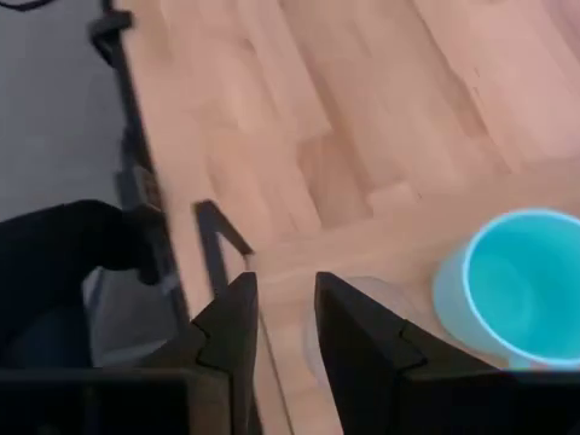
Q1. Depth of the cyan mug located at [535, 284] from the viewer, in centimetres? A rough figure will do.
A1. Estimated at 29 centimetres.

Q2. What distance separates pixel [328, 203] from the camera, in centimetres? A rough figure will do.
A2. Its depth is about 39 centimetres.

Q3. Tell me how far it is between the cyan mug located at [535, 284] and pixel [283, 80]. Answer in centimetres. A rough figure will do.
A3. Somewhere around 31 centimetres.

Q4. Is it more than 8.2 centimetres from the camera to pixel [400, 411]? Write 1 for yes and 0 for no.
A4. 0

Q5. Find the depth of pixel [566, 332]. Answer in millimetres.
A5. The depth is 252 millimetres.

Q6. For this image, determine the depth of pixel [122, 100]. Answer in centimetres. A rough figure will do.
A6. Depth: 46 centimetres.

